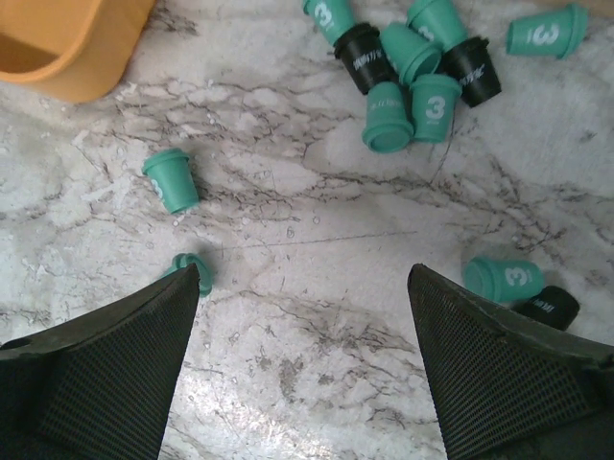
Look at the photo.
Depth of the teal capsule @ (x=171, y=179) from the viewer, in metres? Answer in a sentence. The estimated depth of the teal capsule @ (x=171, y=179) from the camera is 0.274 meters.
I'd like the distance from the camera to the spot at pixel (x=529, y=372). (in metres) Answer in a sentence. As far as I can tell, the spot at pixel (x=529, y=372) is 0.070 meters from the camera.
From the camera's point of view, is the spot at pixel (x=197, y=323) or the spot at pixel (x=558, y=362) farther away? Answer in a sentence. Ranking the spot at pixel (x=558, y=362) and the spot at pixel (x=197, y=323) by depth, the farther comes out as the spot at pixel (x=197, y=323).
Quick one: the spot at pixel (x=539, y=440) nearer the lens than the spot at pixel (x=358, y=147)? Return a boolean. true
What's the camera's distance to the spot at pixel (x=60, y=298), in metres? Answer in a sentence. From where the picture was taken, the spot at pixel (x=60, y=298) is about 0.301 meters away.
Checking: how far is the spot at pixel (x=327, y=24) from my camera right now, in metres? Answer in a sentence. The distance from the camera to the spot at pixel (x=327, y=24) is 0.280 meters.
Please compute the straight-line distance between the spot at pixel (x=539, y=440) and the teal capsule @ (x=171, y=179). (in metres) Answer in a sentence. The teal capsule @ (x=171, y=179) lies at a distance from the spot at pixel (x=539, y=440) of about 0.261 meters.
